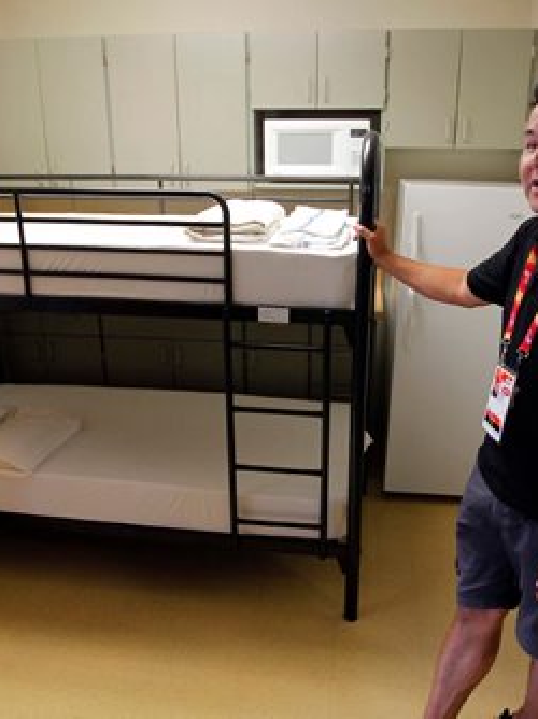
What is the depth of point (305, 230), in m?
2.024
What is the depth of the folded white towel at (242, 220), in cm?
198.2
